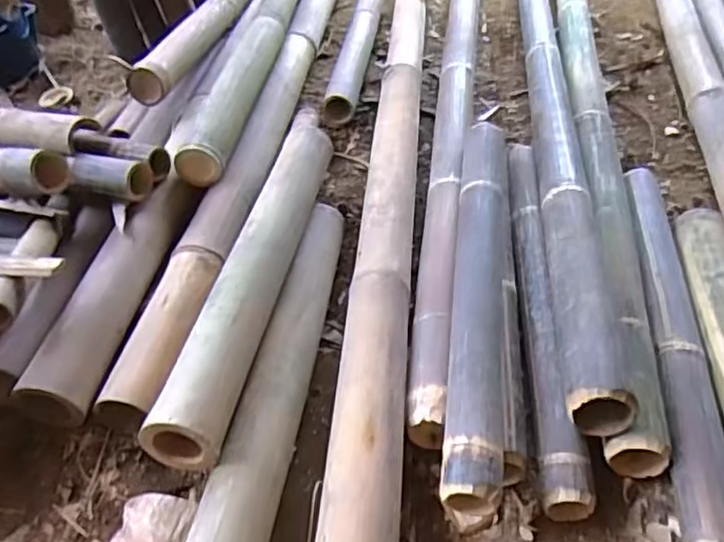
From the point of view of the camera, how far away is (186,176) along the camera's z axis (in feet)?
3.383

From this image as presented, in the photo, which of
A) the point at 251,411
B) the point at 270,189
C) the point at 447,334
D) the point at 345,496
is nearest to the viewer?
the point at 345,496

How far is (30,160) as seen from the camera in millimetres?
900

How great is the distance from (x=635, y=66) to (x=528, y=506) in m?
1.099

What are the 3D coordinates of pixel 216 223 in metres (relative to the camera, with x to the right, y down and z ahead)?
(-0.224, -0.073, 0.995)

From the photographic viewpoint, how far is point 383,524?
630mm

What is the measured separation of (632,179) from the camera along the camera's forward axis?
3.458 ft

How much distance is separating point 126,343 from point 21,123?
17.68 inches

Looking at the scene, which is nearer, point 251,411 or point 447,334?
point 251,411

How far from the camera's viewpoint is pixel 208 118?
1067 mm

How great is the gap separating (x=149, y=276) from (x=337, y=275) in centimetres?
27.6

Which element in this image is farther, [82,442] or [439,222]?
[439,222]

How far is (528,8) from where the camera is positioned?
4.976ft

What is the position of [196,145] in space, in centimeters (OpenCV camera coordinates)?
(-26.2, -19.8, 102.0)

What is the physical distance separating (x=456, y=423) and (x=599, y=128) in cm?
69.6

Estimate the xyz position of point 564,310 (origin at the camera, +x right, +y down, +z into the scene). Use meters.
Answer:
(0.245, 0.048, 0.782)

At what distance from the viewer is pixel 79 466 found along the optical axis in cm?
78.4

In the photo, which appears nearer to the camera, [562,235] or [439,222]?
[562,235]

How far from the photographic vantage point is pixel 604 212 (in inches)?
37.79

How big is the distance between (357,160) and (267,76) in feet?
0.802

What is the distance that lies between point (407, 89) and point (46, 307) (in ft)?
2.452

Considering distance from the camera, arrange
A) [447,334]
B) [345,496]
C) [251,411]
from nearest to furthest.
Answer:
[345,496] → [251,411] → [447,334]

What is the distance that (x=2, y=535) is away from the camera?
727mm
